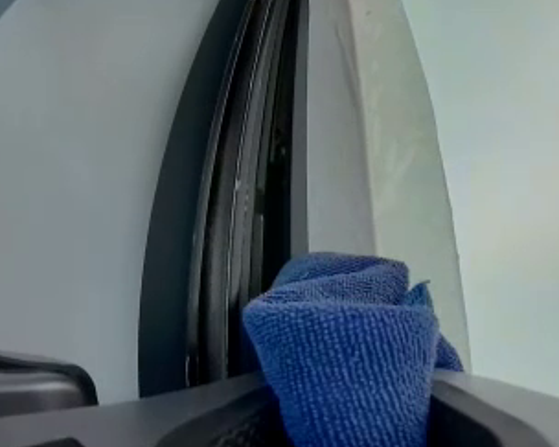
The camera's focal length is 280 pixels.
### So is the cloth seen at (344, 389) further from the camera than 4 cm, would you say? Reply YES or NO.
YES

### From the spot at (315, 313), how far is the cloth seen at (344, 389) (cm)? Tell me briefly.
Close to 2.1 cm.

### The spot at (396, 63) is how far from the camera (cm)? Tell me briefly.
Depth: 14.4 cm.

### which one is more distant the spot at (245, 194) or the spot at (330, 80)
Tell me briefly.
Farther: the spot at (330, 80)

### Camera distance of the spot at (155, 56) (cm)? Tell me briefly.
That's 24.4 cm.

